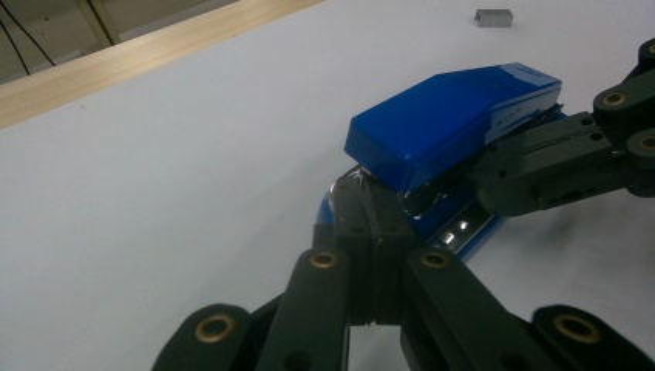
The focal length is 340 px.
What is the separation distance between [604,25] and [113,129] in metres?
0.339

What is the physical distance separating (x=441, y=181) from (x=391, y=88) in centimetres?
10.1

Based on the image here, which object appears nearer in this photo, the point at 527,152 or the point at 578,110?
the point at 527,152

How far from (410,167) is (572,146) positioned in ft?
0.191

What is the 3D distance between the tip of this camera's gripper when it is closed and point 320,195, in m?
0.042

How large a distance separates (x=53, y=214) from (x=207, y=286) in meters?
0.085

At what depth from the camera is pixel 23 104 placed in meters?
0.236

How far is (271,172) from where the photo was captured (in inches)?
6.40

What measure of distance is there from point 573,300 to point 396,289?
9.4 centimetres

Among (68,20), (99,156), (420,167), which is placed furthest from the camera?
(68,20)

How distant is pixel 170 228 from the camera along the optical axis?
5.67 inches

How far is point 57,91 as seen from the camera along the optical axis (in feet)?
0.803

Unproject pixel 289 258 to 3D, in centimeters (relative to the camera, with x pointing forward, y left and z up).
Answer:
(13.4, 1.5, -2.9)

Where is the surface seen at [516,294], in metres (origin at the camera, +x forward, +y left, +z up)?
(0.122, -0.069, -0.040)

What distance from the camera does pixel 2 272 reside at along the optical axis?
132mm

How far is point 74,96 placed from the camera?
0.240 meters

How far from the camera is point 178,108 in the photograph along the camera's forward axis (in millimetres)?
195

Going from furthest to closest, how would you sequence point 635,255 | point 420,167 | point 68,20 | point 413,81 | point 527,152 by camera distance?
1. point 68,20
2. point 413,81
3. point 635,255
4. point 527,152
5. point 420,167

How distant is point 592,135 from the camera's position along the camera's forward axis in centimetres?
10.1

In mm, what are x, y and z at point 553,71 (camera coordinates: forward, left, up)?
(210, -142, 72)

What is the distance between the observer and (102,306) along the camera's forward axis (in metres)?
0.123

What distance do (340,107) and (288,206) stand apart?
73mm

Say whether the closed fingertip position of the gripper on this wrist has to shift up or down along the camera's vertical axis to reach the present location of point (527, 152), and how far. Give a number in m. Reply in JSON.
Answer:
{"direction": "up", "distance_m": 0.018}

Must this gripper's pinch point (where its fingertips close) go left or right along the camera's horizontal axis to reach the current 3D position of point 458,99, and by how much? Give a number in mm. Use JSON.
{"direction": "right", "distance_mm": 29}

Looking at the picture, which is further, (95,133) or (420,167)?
(95,133)

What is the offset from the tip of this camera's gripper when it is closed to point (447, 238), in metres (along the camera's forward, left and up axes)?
(0.004, -0.032, -0.011)

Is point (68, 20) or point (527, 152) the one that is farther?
point (68, 20)
